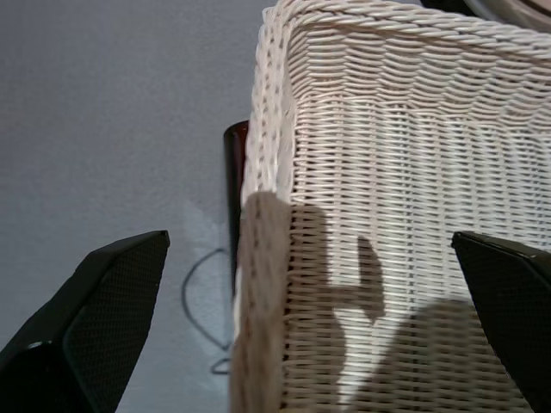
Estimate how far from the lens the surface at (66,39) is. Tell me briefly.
Around 704 millimeters.
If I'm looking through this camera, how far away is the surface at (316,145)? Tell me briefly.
Depth: 237 millimeters.
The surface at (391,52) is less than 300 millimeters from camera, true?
Yes.
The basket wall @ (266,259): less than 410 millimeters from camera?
Yes.
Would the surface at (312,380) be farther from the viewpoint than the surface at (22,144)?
No.
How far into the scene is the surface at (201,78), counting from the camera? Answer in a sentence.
I'd say 668 millimeters.
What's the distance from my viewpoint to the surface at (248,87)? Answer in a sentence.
The depth is 659 millimeters.
